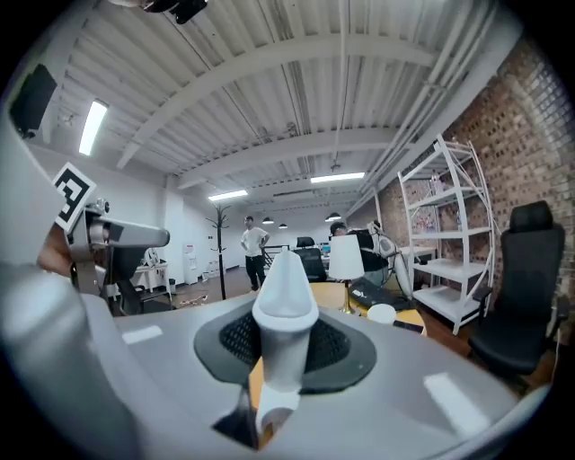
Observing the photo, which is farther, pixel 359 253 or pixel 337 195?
pixel 337 195

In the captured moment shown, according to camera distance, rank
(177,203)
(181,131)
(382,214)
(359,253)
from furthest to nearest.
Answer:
(382,214)
(177,203)
(181,131)
(359,253)

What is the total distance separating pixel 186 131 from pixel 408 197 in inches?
169.49

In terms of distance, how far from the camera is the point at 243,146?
2356 millimetres

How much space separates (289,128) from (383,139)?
5.300ft

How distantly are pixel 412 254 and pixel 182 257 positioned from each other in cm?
485.7

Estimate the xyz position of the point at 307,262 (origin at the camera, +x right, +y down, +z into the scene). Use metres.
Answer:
(0.274, 0.556, 2.008)

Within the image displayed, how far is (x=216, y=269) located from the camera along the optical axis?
4.288 meters

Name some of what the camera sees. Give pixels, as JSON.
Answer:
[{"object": "handle", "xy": [286, 291]}]

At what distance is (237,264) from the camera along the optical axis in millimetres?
5677

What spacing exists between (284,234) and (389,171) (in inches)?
159.96

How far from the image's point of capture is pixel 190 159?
240.1 cm

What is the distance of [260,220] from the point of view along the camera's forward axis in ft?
18.296

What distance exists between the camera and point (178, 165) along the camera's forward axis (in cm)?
249.3

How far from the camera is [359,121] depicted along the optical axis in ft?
5.880

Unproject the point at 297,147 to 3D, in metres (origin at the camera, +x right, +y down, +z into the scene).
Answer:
(0.141, -1.362, 2.159)

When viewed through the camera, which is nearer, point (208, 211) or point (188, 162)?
point (188, 162)

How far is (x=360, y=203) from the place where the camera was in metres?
4.728
